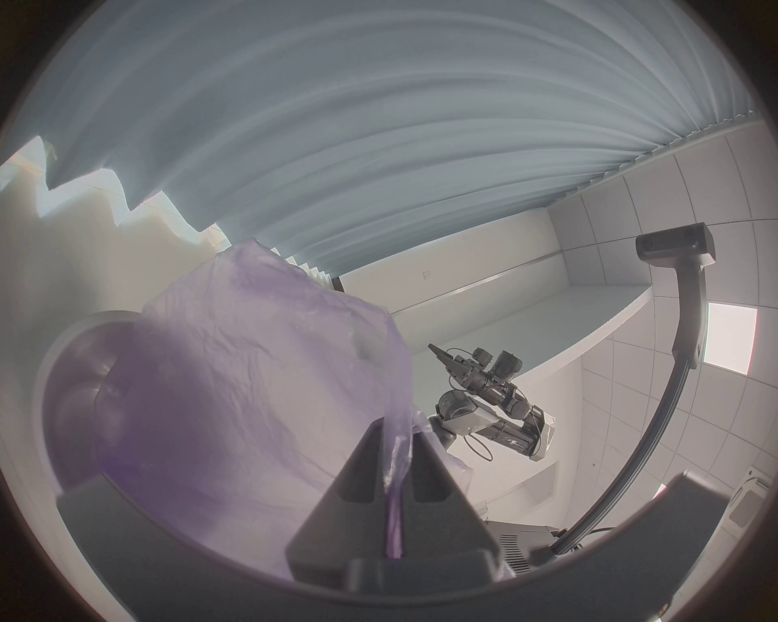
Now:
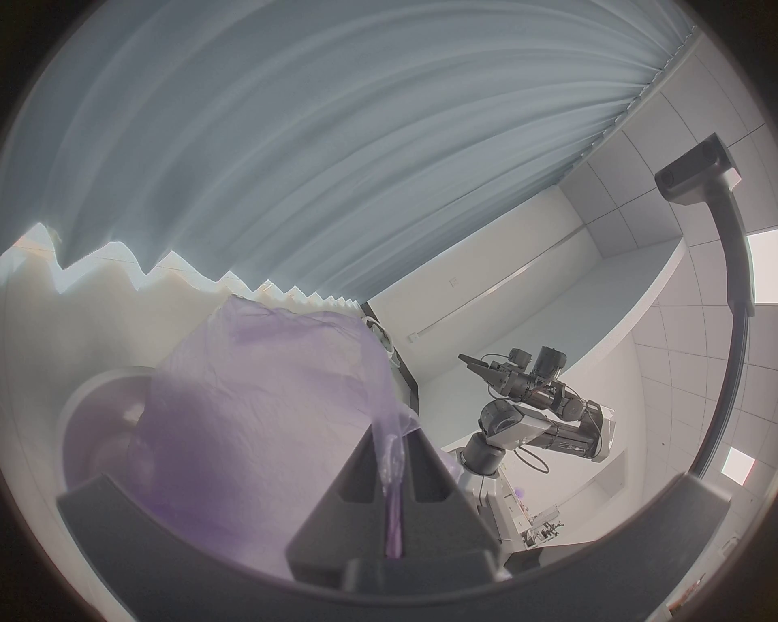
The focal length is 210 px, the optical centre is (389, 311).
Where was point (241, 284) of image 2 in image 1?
[223, 238]
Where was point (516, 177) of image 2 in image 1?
[510, 191]
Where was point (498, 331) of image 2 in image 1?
[459, 329]
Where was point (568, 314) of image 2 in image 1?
[527, 327]
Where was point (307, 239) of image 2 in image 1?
[301, 205]
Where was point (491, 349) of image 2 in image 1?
[455, 344]
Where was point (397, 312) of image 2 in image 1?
[367, 293]
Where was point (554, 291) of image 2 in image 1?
[518, 303]
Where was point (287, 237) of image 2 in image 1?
[282, 199]
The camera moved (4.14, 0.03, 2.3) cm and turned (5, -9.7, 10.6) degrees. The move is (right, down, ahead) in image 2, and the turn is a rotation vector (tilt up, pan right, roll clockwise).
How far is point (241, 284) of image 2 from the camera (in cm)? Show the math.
Same point in image 1: (223, 238)
Lens distortion: too large to triangulate
Estimated depth ≈ 62.4 cm
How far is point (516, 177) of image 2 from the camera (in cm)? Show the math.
Same point in image 1: (510, 191)
Lens distortion: too large to triangulate
Estimated depth ≈ 107.0 cm
